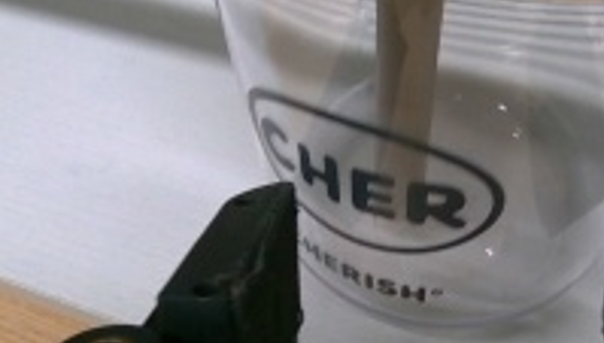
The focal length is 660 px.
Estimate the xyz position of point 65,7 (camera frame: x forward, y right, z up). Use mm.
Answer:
(216, -70, 49)

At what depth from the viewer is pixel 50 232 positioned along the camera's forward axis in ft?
0.524

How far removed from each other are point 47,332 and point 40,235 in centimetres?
2.3

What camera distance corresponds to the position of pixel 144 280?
147 millimetres

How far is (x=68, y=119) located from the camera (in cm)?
18.3

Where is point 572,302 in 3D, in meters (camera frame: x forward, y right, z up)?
(0.119, 0.052, -0.025)

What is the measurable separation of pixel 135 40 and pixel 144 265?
78 mm

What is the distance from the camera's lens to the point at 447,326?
128 mm

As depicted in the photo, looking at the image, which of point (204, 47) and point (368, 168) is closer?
point (368, 168)

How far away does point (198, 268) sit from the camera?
0.077 metres

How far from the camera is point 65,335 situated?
15.9 centimetres

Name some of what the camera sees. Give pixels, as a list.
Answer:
- clear plastic cup (441, 156)

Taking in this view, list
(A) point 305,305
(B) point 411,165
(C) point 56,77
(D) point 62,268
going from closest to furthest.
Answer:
(B) point 411,165 < (A) point 305,305 < (D) point 62,268 < (C) point 56,77

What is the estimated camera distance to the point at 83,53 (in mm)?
200

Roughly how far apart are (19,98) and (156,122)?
0.041 meters

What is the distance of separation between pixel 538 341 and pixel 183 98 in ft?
0.362

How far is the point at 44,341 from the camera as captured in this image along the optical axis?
15.9 cm

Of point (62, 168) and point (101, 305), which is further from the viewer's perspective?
point (62, 168)
